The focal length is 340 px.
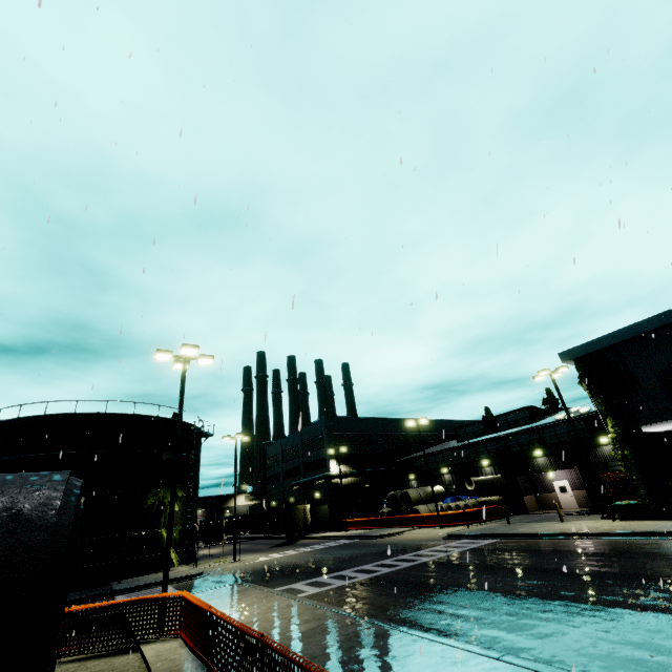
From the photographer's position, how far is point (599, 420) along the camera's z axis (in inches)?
1172

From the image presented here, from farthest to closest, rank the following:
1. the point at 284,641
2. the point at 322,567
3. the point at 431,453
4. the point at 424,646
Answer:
the point at 431,453, the point at 322,567, the point at 284,641, the point at 424,646

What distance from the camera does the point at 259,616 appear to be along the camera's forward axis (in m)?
11.0

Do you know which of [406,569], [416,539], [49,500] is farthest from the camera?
[416,539]

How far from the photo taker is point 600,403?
22031 millimetres

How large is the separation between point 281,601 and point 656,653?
35.8ft

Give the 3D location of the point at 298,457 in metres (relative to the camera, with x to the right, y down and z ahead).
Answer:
(-6.13, 19.93, 55.22)

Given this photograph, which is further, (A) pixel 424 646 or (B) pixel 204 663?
(B) pixel 204 663

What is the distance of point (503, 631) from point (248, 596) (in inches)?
406

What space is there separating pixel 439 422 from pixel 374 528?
2890cm

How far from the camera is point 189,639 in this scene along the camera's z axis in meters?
9.11

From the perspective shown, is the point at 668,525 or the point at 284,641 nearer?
the point at 284,641

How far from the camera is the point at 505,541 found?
810 inches

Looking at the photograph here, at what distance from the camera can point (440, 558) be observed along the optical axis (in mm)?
18125

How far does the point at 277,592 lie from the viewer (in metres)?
13.9

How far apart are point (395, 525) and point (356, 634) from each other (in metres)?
31.2

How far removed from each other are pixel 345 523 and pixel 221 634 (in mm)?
39392

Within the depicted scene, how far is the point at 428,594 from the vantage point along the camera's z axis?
467 inches

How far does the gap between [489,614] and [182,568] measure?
25809 mm

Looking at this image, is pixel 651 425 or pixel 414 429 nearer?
pixel 651 425

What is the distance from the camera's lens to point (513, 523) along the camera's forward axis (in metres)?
27.7

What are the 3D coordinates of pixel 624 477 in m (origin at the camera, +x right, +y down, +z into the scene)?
(18.62, 9.12, 21.70)

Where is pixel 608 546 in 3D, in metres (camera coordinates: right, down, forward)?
(12.57, 9.71, 15.50)
